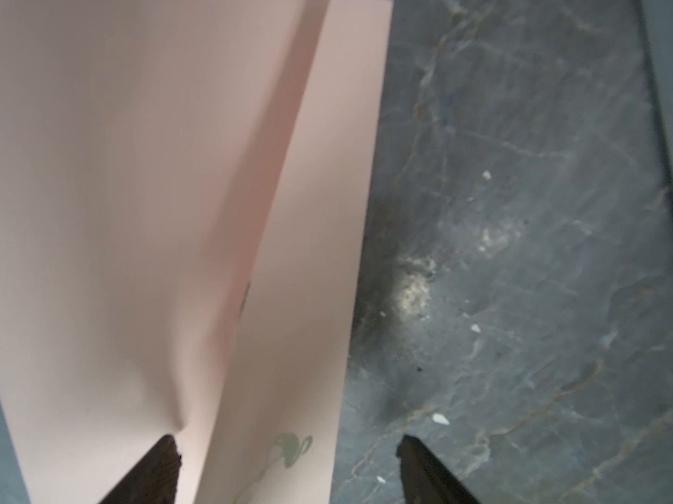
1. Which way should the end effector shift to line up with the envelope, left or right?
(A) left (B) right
(A)
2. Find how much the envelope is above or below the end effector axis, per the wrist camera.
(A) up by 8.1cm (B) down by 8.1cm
(A)
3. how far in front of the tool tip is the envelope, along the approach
1.9cm
